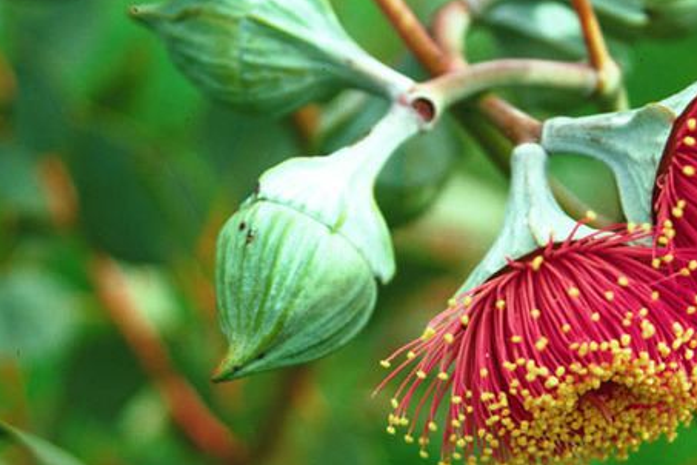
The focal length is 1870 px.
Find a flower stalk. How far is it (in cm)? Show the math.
Location: (505, 79)
Opposite edges: (414, 88), (594, 71)
Size in the image = √((594 - 414)² + (88 - 71)²) = 181 px
Physical size ≈ 2.8 cm
Depth = focal length · physical size / size in the image = 1870 · 2.8 / 181 = 28.9 cm
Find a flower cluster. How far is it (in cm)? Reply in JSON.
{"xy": [657, 279], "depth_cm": 28.4}
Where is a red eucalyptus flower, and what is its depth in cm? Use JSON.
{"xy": [563, 361], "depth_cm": 28.5}
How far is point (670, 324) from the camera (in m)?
0.284
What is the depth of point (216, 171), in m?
0.418
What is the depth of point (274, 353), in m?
0.272
